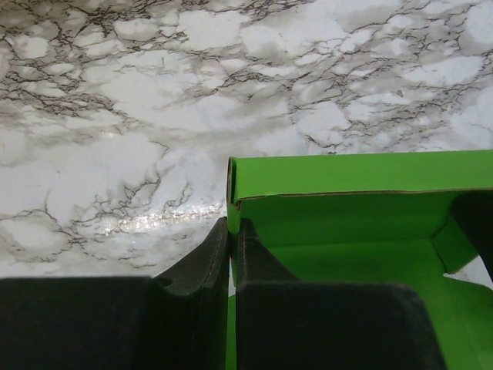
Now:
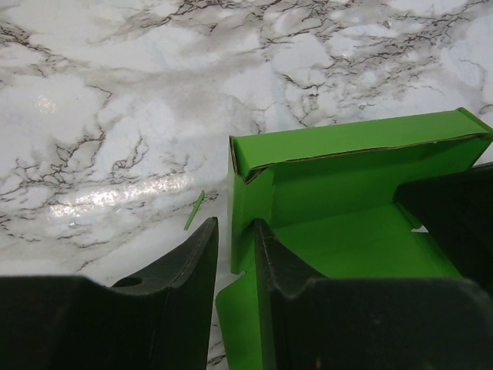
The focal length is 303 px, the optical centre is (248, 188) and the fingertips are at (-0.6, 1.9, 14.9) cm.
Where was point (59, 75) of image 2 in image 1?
[131, 133]
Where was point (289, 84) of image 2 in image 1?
[311, 143]
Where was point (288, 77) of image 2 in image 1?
[310, 137]
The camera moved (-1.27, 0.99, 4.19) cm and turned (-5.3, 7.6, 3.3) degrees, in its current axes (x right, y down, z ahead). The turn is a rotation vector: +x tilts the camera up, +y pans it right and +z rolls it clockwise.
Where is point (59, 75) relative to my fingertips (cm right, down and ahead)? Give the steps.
In image 1: (131, 133)
Lens distortion: small
With the camera's turn undone = (131, 133) rotated by (5.3, -7.6, -3.3) degrees = (75, 108)
Parallax in y = 108 - 75 = 33 px
Pixels from centre = 108 - 188 = -80 px
Depth = (focal length * move down - pixels from centre * move ahead) / parallax = (303 * 0.99 - (-80) * 4.19) / 33 = (299.97 - (-335.2)) / 33 = 635.17 / 33 = 19.2 cm
Right of the camera: about -12.2 cm
Down from the camera: about -7.3 cm
From the fingertips = (right, down, depth) - fingertips = (-12.2, -7.3, 19.2) - (-0.6, 1.9, 14.9) = (-11.6, -9.2, 4.3) cm
Is that point where the fingertips would close? no
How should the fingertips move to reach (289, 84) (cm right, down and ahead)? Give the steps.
In image 1: (311, 143)
Lens distortion: small
With the camera's turn undone = (311, 143) rotated by (5.3, -7.6, -3.3) degrees = (267, 113)
Parallax in y = 113 - 84 = 29 px
Pixels from centre = 113 - 188 = -75 px
Depth = (focal length * move down - pixels from centre * move ahead) / parallax = (303 * 0.99 - (-75) * 4.19) / 29 = (299.97 - (-314.25)) / 29 = 614.22 / 29 = 21.2 cm
Right of the camera = (x - centre x) * depth / focal length = (289 - 248) * 21.2 / 303 = 2.9 cm
Down from the camera = (y - centre y) * depth / focal length = (84 - 188) * 21.2 / 303 = -7.3 cm
From the fingertips = (right, down, depth) - fingertips = (2.9, -7.3, 21.2) - (-0.6, 1.9, 14.9) = (3.5, -9.2, 6.3) cm
Is that point where the fingertips would close? no
